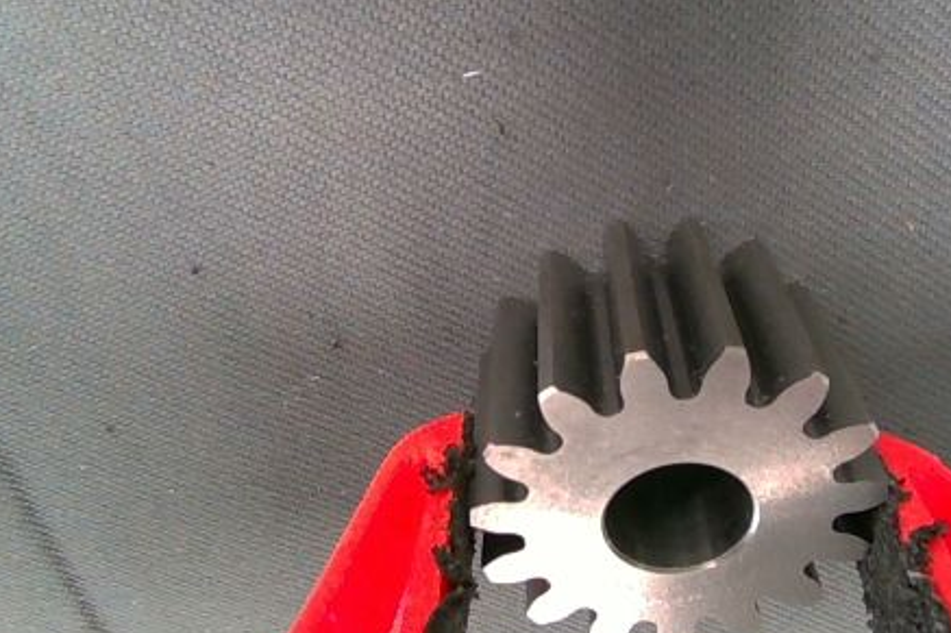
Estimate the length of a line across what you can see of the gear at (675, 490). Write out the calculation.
Real size: about 4.4 cm
Endpoints: (567, 258), (740, 630)
Size in the image = sqrt((740 - 567)^2 + (630 - 258)^2) = 410 px
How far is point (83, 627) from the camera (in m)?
0.124
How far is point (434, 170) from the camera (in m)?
0.091
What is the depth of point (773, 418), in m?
0.077
